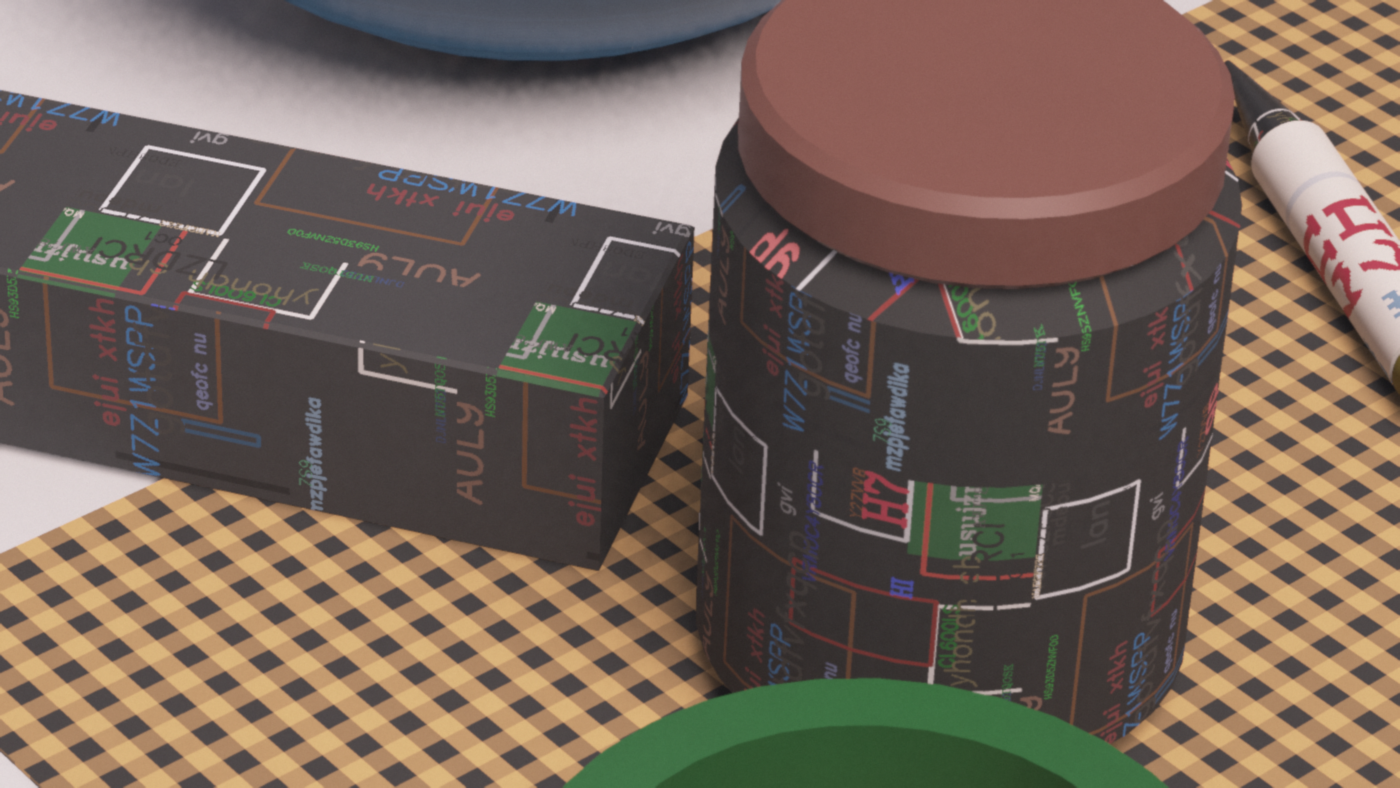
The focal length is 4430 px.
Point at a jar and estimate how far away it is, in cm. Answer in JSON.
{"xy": [966, 349], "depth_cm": 60.7}
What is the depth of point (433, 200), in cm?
71.8
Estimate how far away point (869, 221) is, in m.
0.603
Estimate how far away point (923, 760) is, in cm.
60.1
